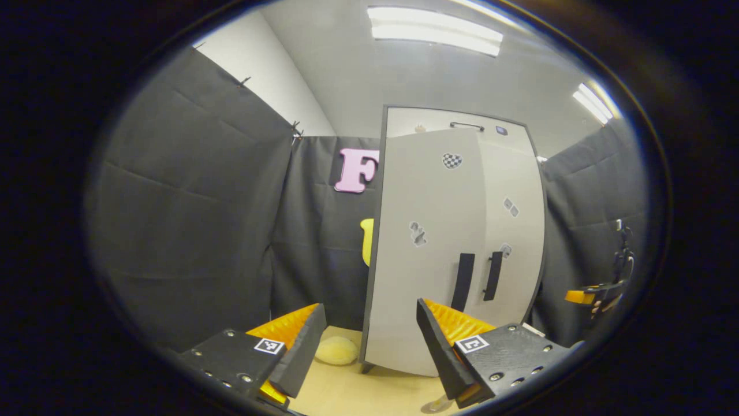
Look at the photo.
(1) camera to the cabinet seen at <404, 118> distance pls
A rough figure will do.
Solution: 56 cm
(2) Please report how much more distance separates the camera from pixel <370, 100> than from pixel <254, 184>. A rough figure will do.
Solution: 127 cm
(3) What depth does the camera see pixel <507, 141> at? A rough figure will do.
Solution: 46 cm
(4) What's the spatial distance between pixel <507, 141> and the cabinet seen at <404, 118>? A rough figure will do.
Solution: 39 cm
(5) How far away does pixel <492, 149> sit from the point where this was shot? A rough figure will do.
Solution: 45 cm
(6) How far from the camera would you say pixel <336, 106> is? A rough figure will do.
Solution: 235 cm
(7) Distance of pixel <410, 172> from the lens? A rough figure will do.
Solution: 49 cm
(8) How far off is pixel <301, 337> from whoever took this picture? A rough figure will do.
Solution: 8 cm
